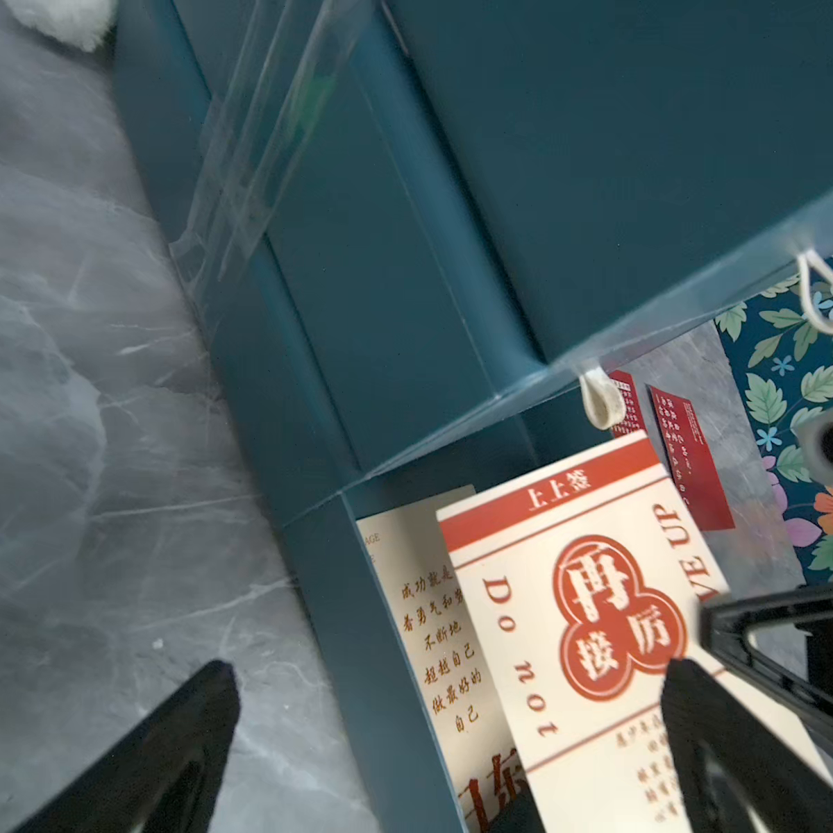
**Calculate the end-effector-frame translation, excluding approach, that aligns the gripper with the white plush toy. (Unit: mm) No need to be exact. Positive means left and up.**
(148, 134)

**How much further along its pointing direction must the tool tip go to reach the level of the white plush toy (mm)? No need to be exact.**
164

